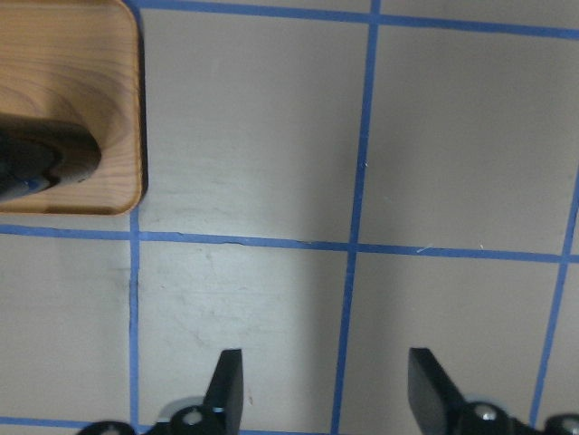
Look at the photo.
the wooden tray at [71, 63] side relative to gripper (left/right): Left
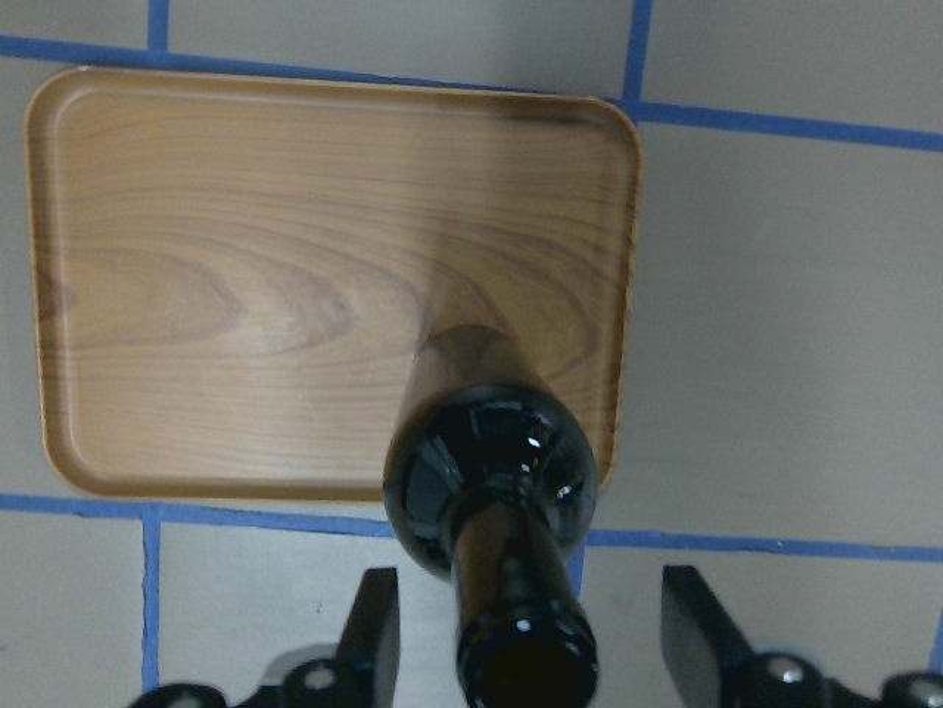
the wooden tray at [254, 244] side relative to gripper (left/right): Left
